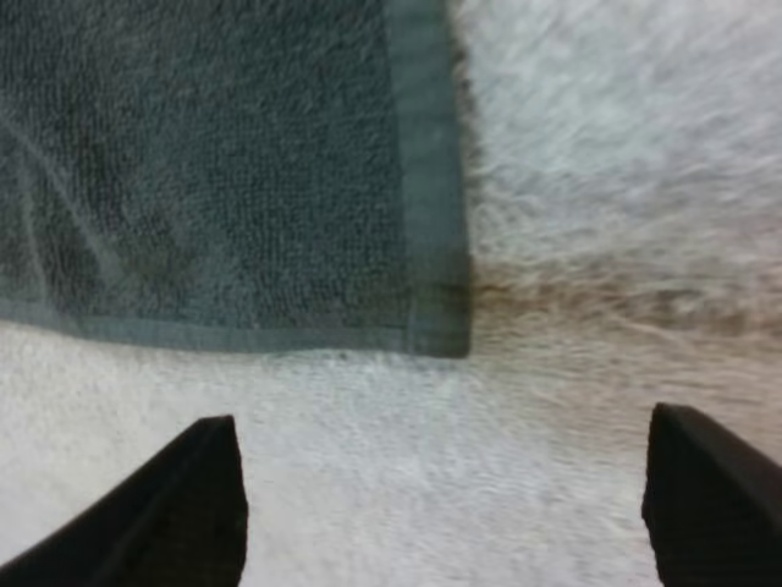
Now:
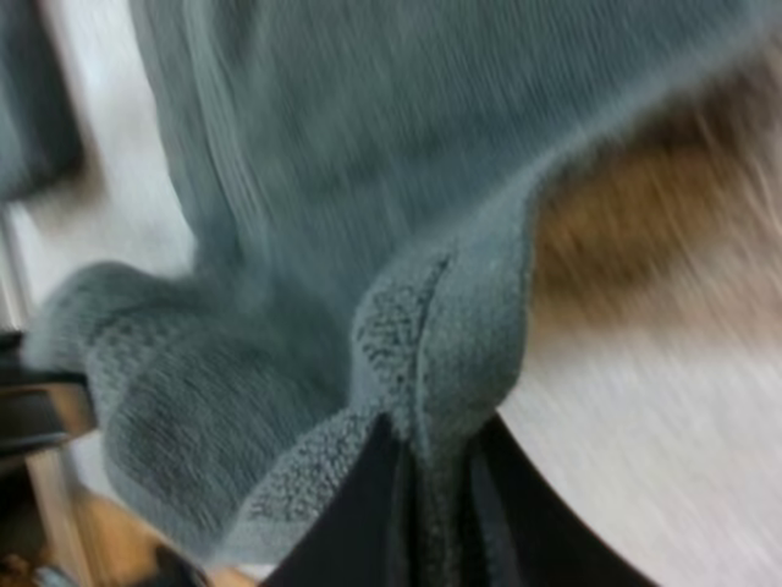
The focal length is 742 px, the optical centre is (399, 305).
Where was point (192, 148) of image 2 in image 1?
out of view
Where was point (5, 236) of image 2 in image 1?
out of view
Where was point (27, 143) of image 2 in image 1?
out of view
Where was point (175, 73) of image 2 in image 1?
out of view
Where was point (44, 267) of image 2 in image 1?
out of view
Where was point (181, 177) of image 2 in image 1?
out of view
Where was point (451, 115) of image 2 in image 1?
out of view
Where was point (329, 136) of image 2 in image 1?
out of view
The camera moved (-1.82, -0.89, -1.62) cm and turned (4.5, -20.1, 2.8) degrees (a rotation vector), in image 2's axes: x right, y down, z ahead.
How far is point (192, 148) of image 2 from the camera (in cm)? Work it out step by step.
In image 1: out of view, so can't triangulate
Depth ≈ 35.2 cm
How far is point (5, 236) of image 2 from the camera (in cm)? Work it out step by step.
In image 1: out of view, so can't triangulate
Depth ≈ 58.3 cm
